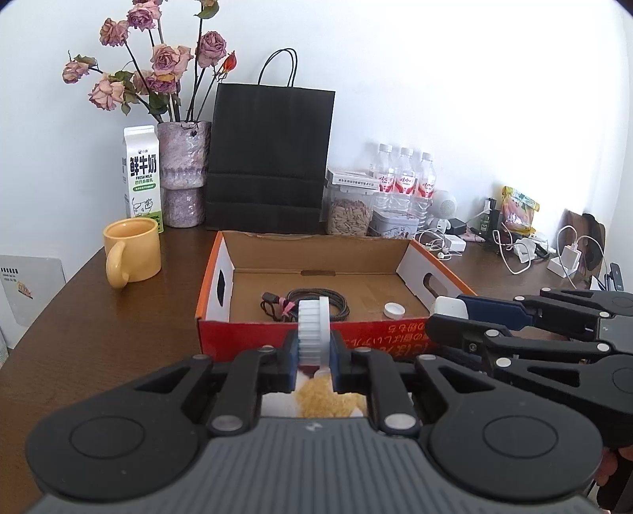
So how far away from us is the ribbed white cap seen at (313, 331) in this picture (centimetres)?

It's about 14.2 cm away.

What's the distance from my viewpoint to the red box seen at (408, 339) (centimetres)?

Roughly 29.5 cm from the viewpoint.

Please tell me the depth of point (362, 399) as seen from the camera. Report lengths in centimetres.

Depth: 21.2 cm.

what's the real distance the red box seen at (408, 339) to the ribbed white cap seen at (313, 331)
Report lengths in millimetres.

They're about 188 mm apart.

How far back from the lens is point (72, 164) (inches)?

Close to 23.1 in.

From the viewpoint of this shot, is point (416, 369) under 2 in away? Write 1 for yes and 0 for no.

0

